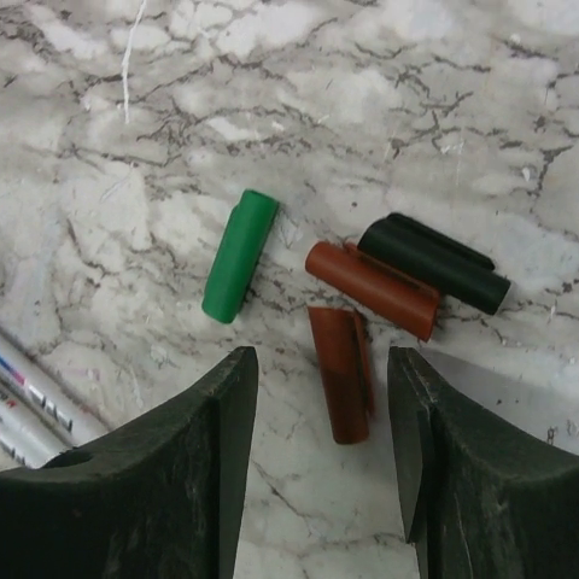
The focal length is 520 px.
[INFO] approach-axis distance from the fingertips to the green cap at column 239, row 256: 0.031 m
[INFO] gripper nearer the brown cap at column 339, row 386 vs the black cap at column 433, row 263: the brown cap
[INFO] lateral correction for the green cap at column 239, row 256: left
